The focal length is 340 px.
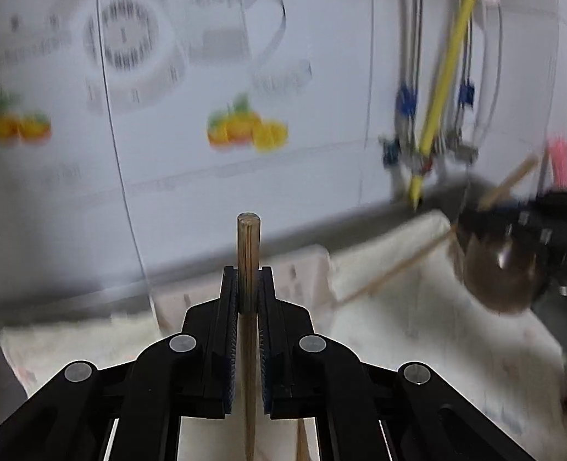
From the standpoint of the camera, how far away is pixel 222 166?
14.71 inches

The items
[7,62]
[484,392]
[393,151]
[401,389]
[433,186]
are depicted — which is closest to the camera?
[401,389]

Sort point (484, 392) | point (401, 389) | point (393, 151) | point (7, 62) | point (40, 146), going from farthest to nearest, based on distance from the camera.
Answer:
point (393, 151)
point (484, 392)
point (40, 146)
point (7, 62)
point (401, 389)

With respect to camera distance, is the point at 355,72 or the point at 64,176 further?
the point at 355,72

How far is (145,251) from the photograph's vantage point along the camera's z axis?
14.93 inches

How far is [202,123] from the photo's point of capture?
0.335 meters

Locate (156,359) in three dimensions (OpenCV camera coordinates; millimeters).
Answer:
(-28, 30, 69)

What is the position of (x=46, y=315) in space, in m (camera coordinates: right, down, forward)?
(-0.271, 0.109, 0.316)

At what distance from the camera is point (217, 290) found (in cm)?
34.6

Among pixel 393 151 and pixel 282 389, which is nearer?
pixel 282 389

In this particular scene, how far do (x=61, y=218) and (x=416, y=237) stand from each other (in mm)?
551

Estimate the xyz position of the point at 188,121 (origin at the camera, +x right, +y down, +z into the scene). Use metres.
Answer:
(-0.098, -0.112, 0.326)

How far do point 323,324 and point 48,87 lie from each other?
379 millimetres

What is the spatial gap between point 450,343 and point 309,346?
452mm

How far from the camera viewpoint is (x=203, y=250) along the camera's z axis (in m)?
0.419

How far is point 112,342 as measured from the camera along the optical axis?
0.354 m

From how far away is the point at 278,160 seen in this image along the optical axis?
0.407 metres

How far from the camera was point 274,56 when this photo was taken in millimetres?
335

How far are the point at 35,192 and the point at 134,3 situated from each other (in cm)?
21.5

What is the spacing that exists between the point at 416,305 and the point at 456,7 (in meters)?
0.501

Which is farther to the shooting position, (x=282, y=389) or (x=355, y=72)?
(x=355, y=72)

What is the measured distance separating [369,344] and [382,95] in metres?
0.348

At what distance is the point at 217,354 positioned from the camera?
78 millimetres
